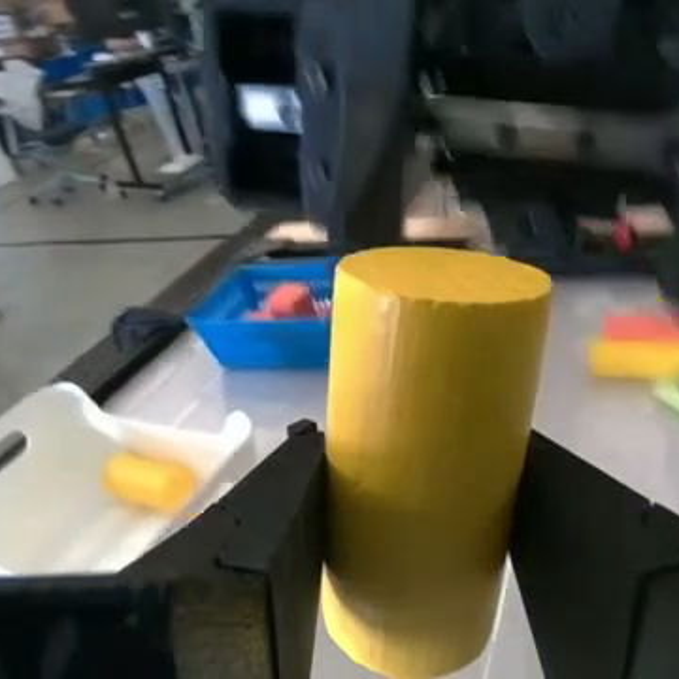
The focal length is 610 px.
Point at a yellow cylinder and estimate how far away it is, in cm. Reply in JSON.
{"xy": [440, 310], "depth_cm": 7.9}
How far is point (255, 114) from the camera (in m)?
0.173
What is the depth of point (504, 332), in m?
0.081
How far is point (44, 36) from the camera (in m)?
4.624
